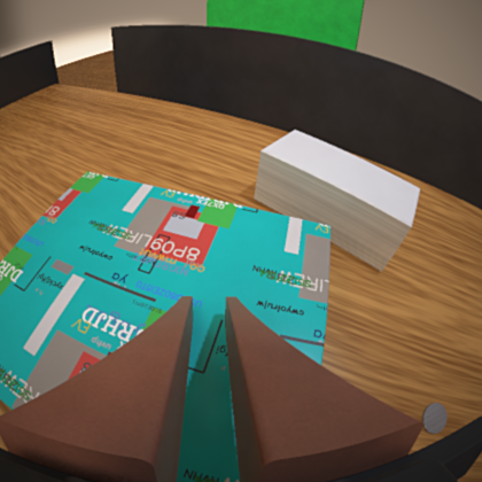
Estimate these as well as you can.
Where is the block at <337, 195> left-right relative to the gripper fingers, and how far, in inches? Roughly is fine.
right by 4 inches

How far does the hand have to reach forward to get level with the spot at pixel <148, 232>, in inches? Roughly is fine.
2 inches

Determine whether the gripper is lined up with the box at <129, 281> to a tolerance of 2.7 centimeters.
no

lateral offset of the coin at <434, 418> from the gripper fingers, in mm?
right by 134 millimeters

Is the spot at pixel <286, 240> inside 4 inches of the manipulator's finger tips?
yes

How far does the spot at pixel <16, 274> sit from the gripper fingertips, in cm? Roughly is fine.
12 centimeters

